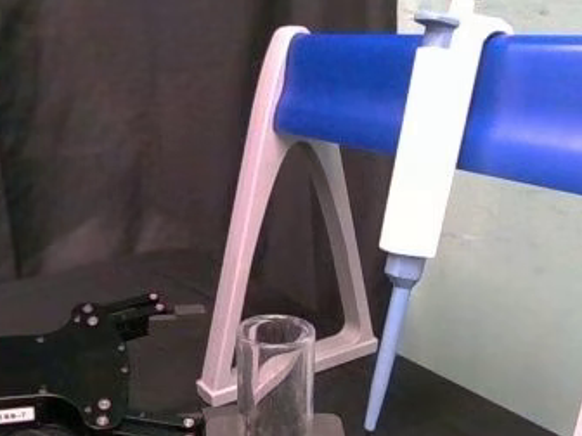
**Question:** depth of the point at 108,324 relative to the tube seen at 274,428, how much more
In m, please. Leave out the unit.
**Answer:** 0.238

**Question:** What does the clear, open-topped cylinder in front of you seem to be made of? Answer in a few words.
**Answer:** Clear glass or plastic.

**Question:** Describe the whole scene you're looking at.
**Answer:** A white and pale blue pipette hangs from a stand with a blue crossbar and a light-coloured A-shaped leg. A clear cylindrical container stands near the foot of the stand, and a black mechanical gripper reaches in from the left. The surface is dark, with dark fabric behind on the left and a pale panel on the right.

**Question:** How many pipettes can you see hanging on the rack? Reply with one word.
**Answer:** One

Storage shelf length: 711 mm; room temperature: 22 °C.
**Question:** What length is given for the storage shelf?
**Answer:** The storage shelf is given as 711 mm long.

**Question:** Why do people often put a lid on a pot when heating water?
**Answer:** A lid keeps heat and steam in, so the water boils sooner.

